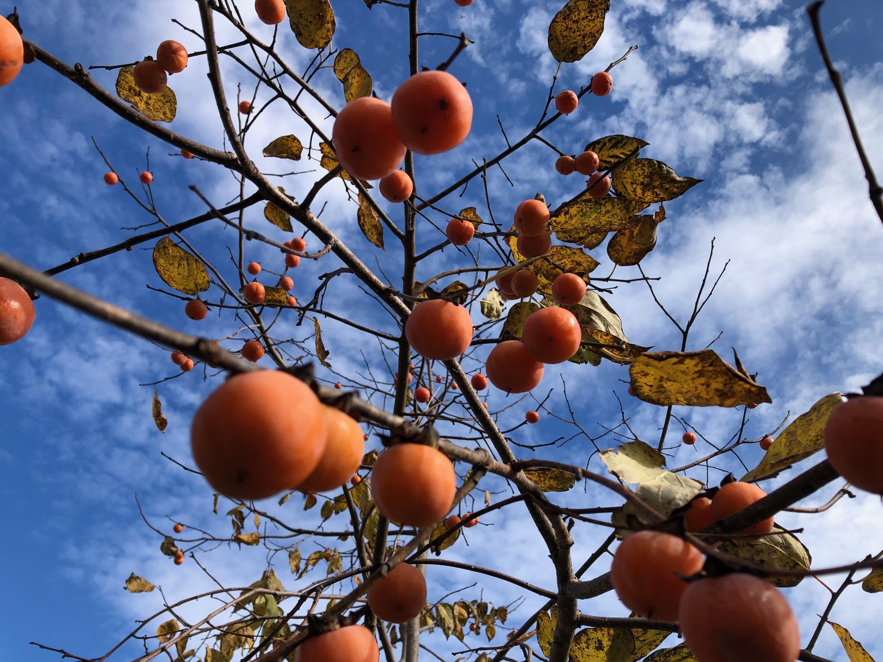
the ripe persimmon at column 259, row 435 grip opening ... 0.067 meters.
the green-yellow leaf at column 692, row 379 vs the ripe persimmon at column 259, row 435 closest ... The ripe persimmon.
